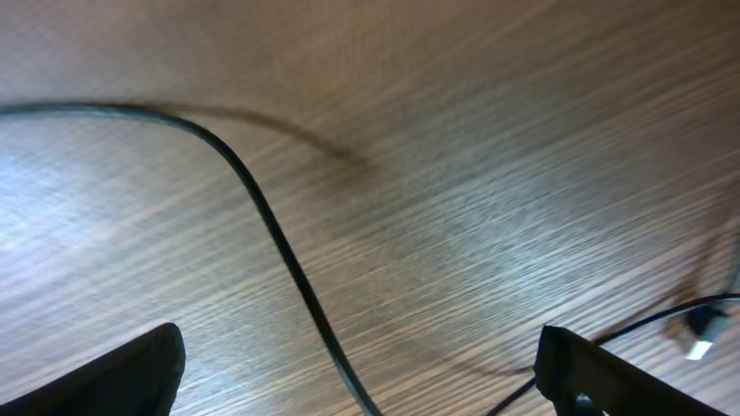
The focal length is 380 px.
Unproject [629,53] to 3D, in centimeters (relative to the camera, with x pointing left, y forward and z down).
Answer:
(-9.8, 13.8, -5.7)

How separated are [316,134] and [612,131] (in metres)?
0.117

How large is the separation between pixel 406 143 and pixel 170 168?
3.27 inches

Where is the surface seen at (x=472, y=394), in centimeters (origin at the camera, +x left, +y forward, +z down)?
(-5.3, 18.6, 9.4)

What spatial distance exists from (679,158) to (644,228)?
3.2 centimetres

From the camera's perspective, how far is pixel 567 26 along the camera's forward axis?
131 mm

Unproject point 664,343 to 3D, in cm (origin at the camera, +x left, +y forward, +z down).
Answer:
(-15.6, 19.4, 7.2)

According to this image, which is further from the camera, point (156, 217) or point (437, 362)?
point (437, 362)

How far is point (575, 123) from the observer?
0.144 m

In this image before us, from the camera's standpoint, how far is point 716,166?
0.528 ft

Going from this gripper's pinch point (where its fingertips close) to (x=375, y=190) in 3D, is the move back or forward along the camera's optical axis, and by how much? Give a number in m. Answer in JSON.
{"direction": "forward", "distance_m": 0.047}

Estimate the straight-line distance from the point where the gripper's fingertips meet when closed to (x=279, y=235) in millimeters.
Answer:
61

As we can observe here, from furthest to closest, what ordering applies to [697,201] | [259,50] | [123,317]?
[697,201]
[123,317]
[259,50]

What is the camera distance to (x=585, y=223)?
6.34 inches

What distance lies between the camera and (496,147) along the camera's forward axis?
0.143m

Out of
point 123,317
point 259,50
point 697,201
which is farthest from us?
point 697,201

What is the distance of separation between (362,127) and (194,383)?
0.129 m

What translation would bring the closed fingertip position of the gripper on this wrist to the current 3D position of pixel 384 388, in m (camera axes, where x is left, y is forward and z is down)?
(-0.009, 0.082, 0.051)

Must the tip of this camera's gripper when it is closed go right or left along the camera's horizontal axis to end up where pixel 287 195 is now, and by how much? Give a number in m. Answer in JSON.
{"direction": "left", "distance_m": 0.029}

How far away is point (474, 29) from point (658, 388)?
113 millimetres

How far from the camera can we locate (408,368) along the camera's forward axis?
0.174m

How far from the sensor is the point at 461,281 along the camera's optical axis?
0.531ft

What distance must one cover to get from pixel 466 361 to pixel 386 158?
0.351ft

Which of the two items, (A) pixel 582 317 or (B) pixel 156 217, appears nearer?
(B) pixel 156 217

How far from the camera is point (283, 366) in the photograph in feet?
0.537

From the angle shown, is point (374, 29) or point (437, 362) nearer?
point (374, 29)

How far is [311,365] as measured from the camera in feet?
0.543
